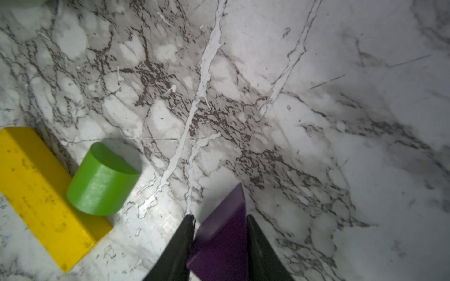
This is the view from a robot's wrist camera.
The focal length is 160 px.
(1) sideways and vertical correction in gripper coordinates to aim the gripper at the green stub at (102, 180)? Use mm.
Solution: 69 millimeters to the left / 26 millimeters up.
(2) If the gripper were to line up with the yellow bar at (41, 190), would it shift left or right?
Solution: Left.
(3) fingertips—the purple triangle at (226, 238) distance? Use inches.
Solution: 0.9 inches.
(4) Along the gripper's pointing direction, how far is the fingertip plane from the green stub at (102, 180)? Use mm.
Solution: 8 millimeters.
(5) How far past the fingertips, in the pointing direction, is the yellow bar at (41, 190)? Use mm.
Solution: 9 millimeters.
